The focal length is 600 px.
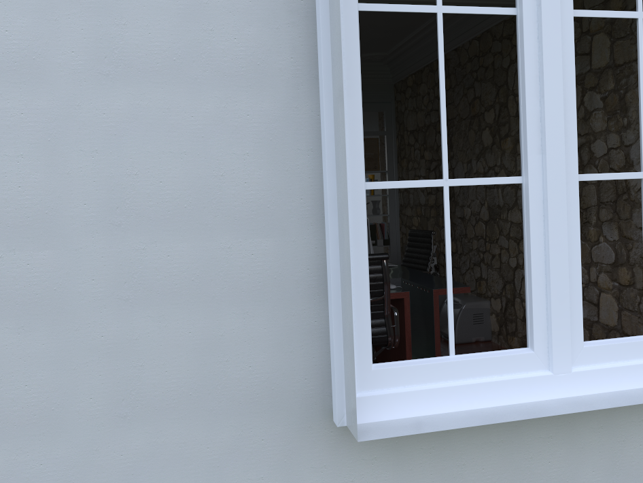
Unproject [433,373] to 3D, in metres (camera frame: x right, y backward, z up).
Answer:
(0.35, -1.91, -0.41)

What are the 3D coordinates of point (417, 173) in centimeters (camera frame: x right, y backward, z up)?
(113, -703, 80)

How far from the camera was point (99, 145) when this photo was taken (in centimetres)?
177

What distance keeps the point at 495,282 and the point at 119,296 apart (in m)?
4.15

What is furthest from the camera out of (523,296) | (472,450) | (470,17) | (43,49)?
(470,17)

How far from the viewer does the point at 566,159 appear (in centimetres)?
196

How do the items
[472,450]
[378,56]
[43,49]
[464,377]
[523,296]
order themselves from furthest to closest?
[378,56] → [523,296] → [472,450] → [464,377] → [43,49]

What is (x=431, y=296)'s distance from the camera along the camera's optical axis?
13.2ft

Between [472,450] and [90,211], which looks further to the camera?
[472,450]

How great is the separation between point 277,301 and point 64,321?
2.06 ft

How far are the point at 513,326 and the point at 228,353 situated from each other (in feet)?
12.3

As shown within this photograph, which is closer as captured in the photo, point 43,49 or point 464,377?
point 43,49

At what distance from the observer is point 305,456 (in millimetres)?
1964

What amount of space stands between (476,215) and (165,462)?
171 inches

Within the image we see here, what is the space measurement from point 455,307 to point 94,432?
4201mm

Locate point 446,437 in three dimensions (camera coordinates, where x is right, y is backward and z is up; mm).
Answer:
(421, -2063, -661)

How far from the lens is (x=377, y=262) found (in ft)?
11.9

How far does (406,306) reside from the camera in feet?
13.0

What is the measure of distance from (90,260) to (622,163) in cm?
322

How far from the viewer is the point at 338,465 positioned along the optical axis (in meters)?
1.99

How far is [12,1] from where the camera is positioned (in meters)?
1.70

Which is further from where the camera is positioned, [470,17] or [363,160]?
[470,17]

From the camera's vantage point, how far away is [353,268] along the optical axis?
1.83m
